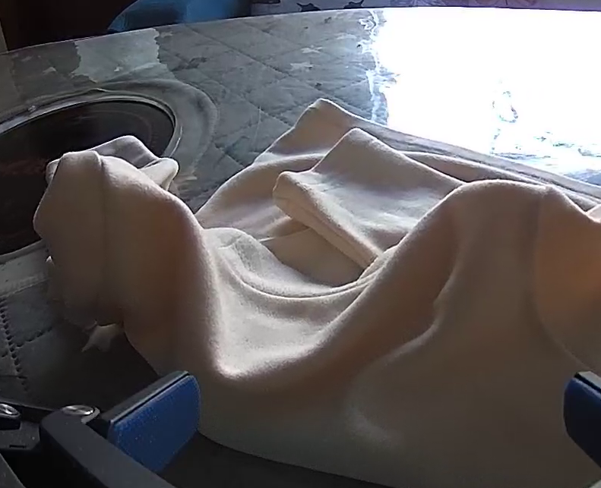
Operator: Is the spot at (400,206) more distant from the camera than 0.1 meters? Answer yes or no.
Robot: yes
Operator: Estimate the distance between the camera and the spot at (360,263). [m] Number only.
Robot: 0.257
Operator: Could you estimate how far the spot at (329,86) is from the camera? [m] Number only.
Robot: 0.447
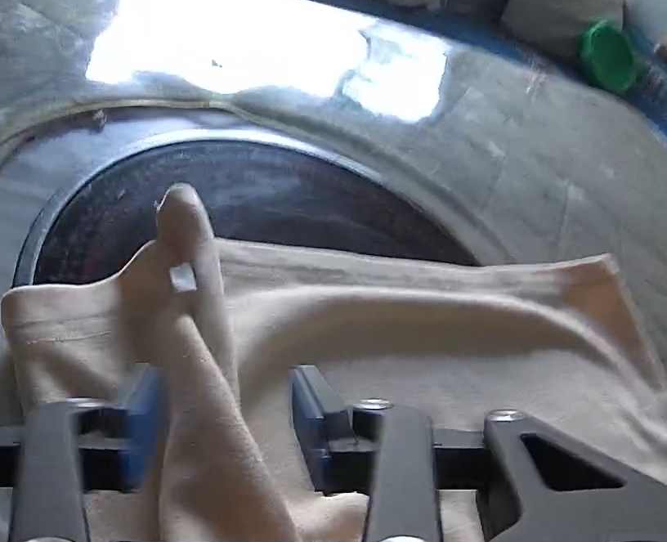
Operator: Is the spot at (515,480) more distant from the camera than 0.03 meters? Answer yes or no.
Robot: yes
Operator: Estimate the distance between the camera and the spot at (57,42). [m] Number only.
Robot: 0.298
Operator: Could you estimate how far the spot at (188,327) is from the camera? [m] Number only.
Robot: 0.179
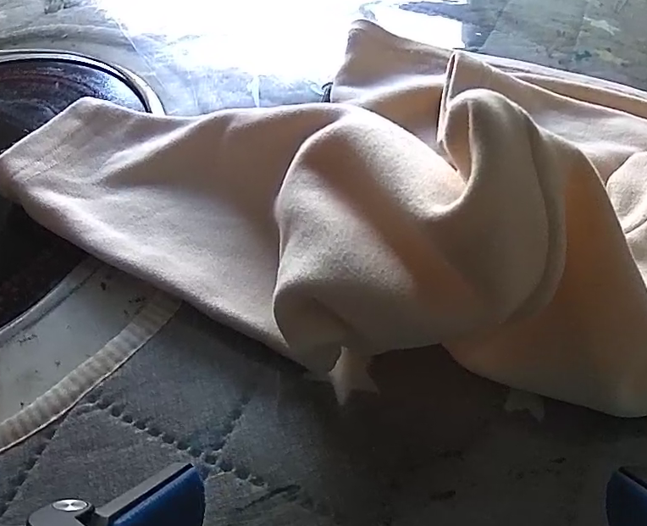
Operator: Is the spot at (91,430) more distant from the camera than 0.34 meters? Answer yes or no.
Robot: no
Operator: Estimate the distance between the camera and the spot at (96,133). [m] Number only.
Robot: 0.277
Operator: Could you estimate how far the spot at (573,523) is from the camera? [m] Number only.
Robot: 0.164
